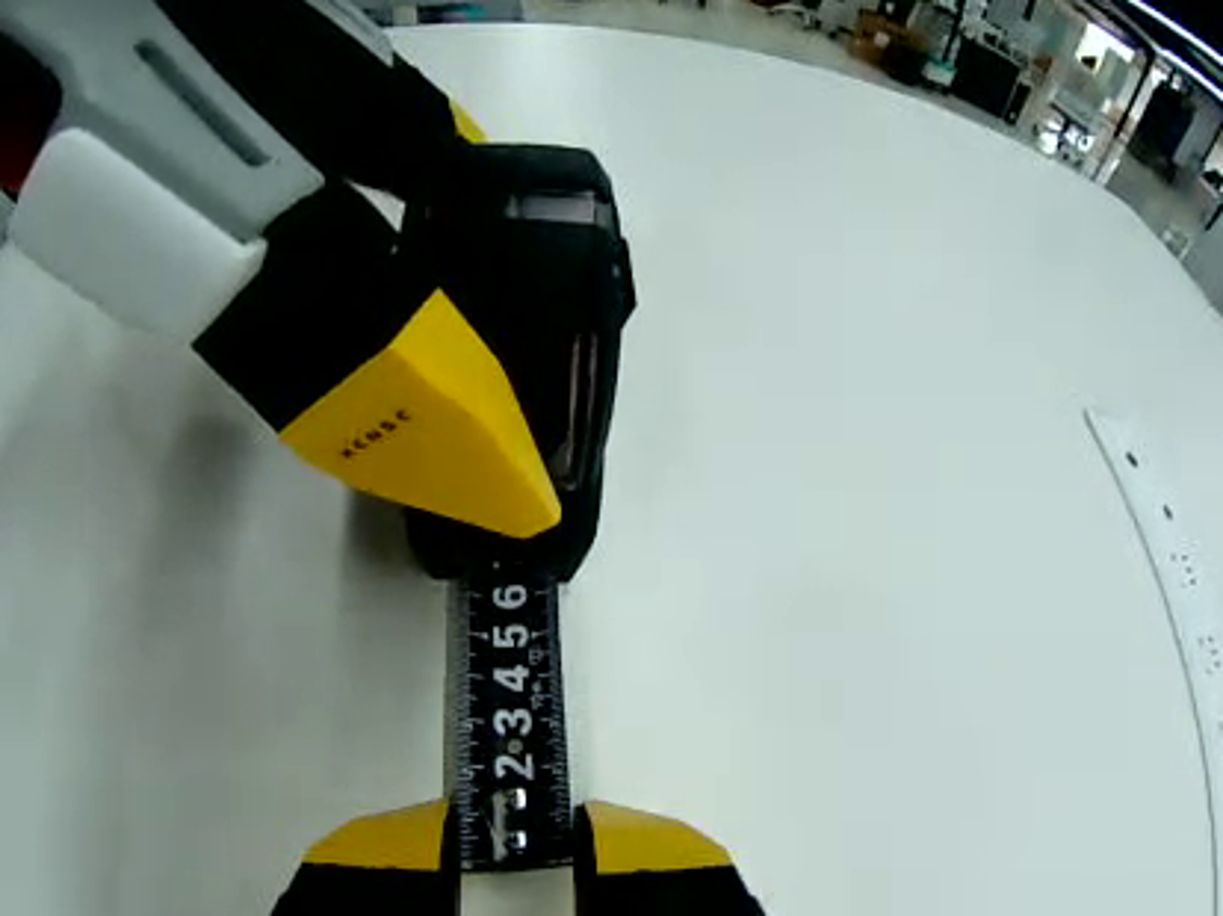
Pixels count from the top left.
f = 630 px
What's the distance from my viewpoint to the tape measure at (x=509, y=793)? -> 113 millimeters
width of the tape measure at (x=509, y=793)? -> 23 millimeters
